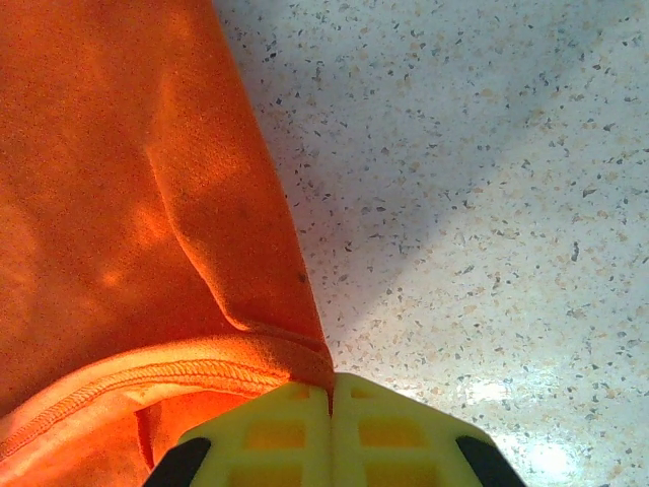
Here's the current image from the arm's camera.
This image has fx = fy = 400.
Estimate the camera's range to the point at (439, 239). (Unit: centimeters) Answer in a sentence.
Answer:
In camera coordinates, the point at (439, 239) has a depth of 16.6 cm.
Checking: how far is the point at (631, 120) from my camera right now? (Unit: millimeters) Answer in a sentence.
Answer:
The z-distance from the camera to the point at (631, 120) is 151 mm.
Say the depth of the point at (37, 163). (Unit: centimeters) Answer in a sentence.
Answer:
The camera sees the point at (37, 163) at a depth of 19.6 cm.
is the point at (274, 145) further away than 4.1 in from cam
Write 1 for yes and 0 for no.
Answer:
1
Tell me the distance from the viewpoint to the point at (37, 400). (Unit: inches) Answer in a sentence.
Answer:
From the lens, the point at (37, 400) is about 7.5 in away.
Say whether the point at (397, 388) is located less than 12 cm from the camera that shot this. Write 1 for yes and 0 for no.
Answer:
0
